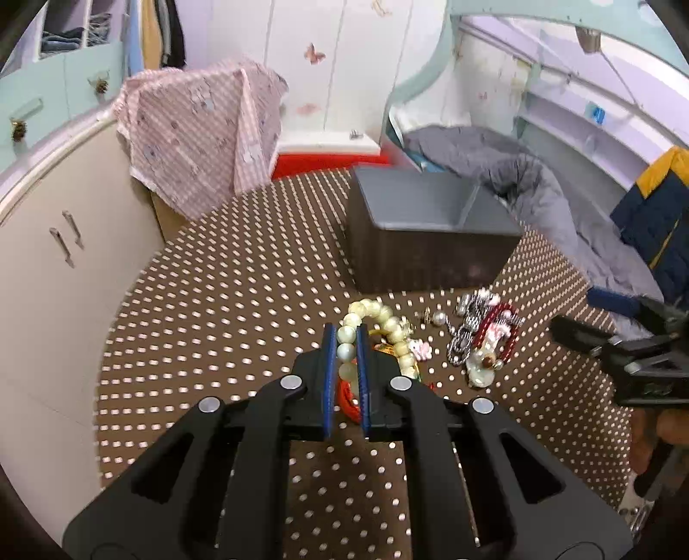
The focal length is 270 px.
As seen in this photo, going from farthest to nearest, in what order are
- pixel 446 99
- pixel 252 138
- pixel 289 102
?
pixel 446 99
pixel 289 102
pixel 252 138

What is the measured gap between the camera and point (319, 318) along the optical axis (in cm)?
19.1

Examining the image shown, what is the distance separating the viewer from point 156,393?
126mm

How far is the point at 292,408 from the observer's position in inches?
2.68

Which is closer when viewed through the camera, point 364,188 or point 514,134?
point 364,188

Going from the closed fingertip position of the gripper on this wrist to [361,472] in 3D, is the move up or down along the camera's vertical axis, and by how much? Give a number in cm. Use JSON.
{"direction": "down", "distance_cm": 8.0}

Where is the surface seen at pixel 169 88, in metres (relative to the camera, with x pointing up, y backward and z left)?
(0.578, -0.574, 0.572)

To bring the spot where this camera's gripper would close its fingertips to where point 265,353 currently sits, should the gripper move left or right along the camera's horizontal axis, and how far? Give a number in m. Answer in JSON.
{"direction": "left", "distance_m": 0.053}

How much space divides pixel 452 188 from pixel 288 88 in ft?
4.79

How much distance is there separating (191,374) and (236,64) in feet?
4.31

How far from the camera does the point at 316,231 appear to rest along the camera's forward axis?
0.26 meters

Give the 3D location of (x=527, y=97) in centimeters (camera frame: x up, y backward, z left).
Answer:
(135.2, -141.9, -144.6)

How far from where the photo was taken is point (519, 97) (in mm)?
1444

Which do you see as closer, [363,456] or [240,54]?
[363,456]

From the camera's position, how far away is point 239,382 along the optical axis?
0.481ft

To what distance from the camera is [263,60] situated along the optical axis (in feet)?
3.59

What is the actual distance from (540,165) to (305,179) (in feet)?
3.30

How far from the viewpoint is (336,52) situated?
115.3 centimetres

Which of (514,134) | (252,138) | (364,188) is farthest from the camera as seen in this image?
(514,134)

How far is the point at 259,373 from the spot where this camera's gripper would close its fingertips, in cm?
6.8

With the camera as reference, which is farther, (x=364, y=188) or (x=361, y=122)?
(x=361, y=122)

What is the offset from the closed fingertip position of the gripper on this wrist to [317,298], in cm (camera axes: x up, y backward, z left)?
(1.0, -7.3, 2.1)

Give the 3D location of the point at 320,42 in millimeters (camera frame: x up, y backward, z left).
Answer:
(1256, -1087, 143)

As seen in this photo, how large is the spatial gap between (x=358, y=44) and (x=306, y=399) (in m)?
1.69

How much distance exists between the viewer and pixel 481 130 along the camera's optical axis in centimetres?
132.8

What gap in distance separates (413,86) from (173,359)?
1.78m

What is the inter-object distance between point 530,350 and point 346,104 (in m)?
1.63
